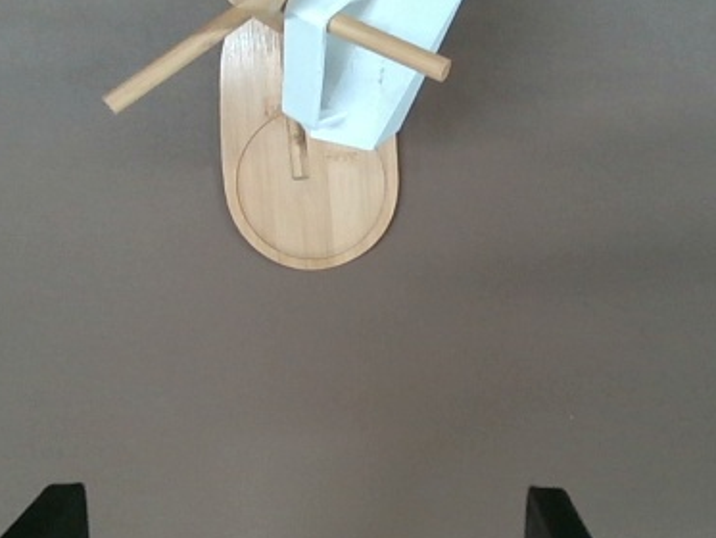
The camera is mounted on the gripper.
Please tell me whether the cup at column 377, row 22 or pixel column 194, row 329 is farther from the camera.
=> pixel column 194, row 329
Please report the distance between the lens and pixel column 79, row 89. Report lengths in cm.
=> around 58.1 cm
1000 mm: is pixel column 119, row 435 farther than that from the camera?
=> no
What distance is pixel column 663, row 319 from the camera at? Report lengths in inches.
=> around 24.7 in
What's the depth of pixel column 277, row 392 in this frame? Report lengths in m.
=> around 0.643 m
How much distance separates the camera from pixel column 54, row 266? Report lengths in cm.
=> around 61.6 cm
